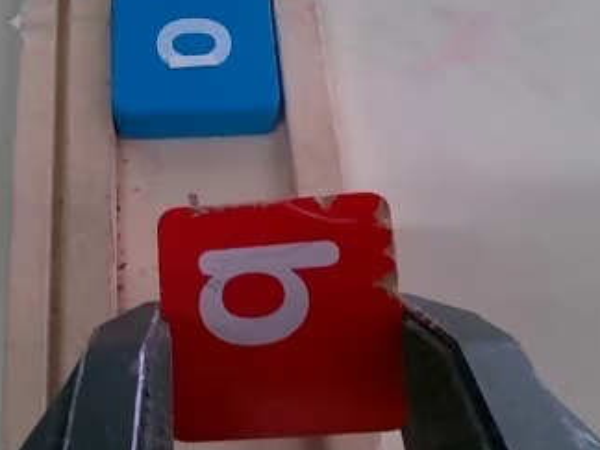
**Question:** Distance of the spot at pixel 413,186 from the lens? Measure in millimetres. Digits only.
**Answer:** 145

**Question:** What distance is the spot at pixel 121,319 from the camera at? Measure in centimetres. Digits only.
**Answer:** 9.3

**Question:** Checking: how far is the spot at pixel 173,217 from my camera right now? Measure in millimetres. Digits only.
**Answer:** 100

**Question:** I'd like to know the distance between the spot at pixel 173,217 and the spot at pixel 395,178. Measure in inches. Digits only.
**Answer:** 2.3

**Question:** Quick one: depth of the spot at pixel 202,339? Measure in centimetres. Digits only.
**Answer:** 9.5

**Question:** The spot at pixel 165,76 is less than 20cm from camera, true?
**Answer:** yes

